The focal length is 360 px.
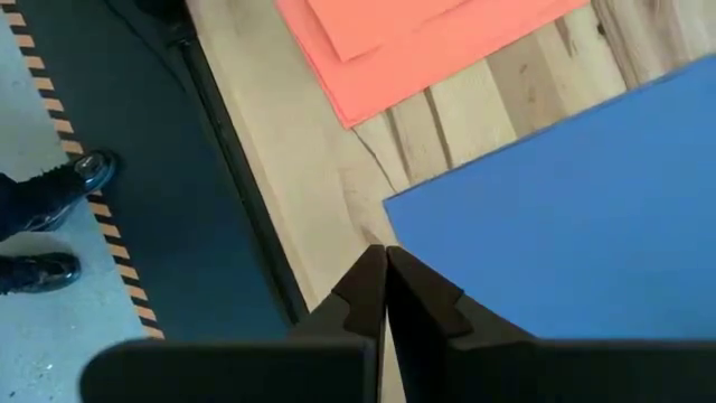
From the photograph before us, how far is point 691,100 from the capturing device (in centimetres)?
27.6

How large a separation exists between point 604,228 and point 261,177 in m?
0.25

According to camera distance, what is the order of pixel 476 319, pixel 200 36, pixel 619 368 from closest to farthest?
pixel 619 368
pixel 476 319
pixel 200 36

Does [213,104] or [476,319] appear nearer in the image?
[476,319]

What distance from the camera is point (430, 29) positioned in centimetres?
25.9

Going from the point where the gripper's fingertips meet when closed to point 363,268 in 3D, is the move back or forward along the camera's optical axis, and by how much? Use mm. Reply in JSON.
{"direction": "back", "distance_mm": 25}

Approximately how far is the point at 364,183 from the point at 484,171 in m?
0.09

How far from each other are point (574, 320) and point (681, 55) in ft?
0.72

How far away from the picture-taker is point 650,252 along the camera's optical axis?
0.27 m

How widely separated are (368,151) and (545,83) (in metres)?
0.14

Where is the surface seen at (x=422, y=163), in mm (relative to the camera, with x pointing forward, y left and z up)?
(257, -46, 27)

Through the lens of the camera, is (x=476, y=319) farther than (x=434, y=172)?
No

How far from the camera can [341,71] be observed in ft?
0.83

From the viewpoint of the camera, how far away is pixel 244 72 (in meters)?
0.25

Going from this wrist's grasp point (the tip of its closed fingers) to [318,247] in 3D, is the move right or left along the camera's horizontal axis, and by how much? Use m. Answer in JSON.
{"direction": "left", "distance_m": 0.037}

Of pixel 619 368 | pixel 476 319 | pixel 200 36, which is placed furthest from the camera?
pixel 200 36

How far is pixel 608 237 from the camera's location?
0.27 m

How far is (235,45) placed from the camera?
9.67 inches

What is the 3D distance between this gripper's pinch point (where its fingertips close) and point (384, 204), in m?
0.14

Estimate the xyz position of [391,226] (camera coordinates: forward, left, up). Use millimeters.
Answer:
(253, -24, -17)

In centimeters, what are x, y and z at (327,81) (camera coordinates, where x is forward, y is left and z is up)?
(25.1, 2.1, 8.4)

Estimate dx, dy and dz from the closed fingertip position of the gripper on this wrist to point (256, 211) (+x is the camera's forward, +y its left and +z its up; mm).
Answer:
(136, 78, 13)

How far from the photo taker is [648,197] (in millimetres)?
271

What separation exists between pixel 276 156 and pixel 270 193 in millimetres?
26

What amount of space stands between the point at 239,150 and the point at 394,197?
0.362 ft

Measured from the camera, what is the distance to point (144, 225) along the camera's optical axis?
0.25 meters
